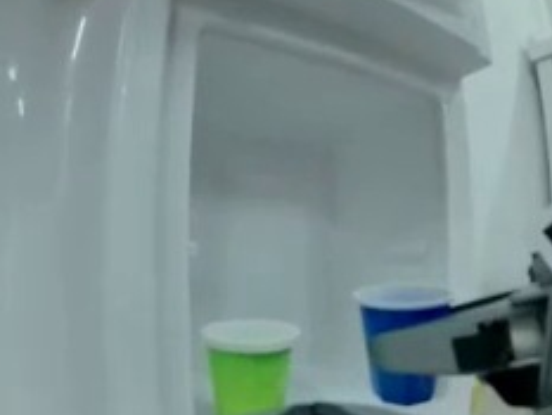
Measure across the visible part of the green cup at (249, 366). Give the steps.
Actual size: about 5.8 cm
Opposite edges: (208, 372), (290, 362)
Size in the image = sqrt((290 - 208)^2 + (372 - 362)^2) = 83 px
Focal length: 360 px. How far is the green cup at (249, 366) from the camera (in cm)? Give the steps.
Depth = focal length * actual size / size in the image = 360 * 5.8 / 83 = 25.2 cm
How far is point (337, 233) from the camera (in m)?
0.418
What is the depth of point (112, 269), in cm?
14.3
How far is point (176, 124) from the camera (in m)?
0.195
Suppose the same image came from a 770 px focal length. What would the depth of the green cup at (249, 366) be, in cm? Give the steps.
Depth = focal length * actual size / size in the image = 770 * 5.8 / 83 = 53.8 cm
